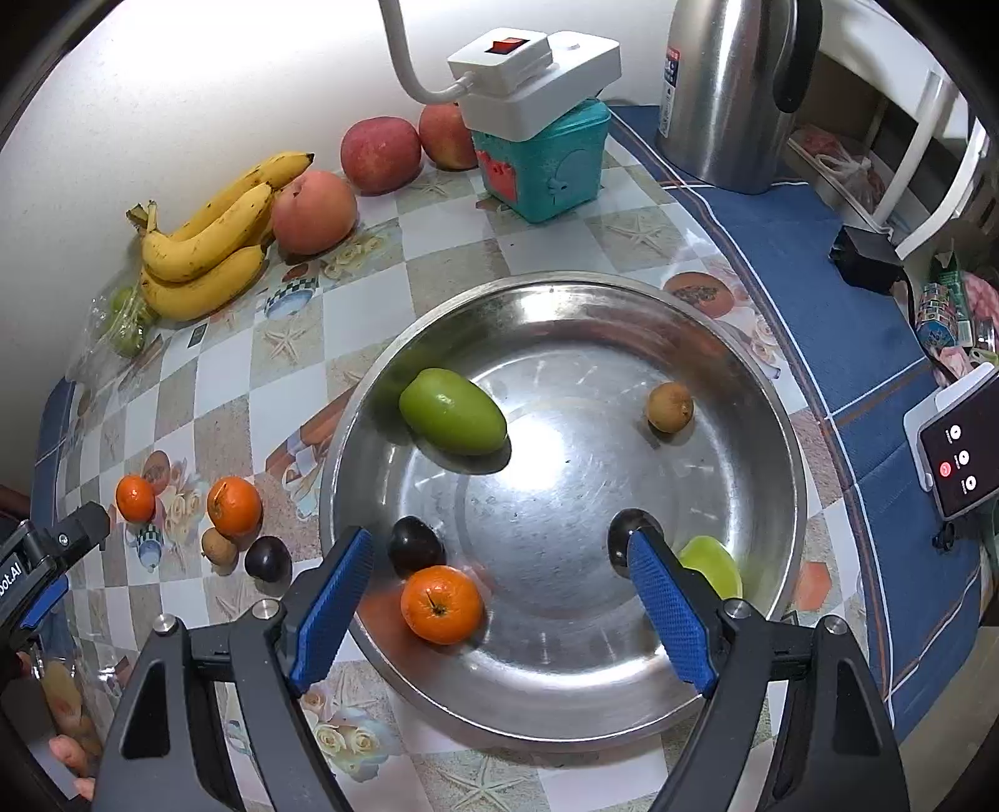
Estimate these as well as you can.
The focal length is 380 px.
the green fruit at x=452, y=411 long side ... 5.6 centimeters
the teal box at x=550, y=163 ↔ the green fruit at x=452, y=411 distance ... 16.9 centimeters
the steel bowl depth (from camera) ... 16.9 centimeters
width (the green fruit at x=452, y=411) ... 3.6 centimeters
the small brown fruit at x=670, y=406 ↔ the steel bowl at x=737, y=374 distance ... 4.3 centimeters
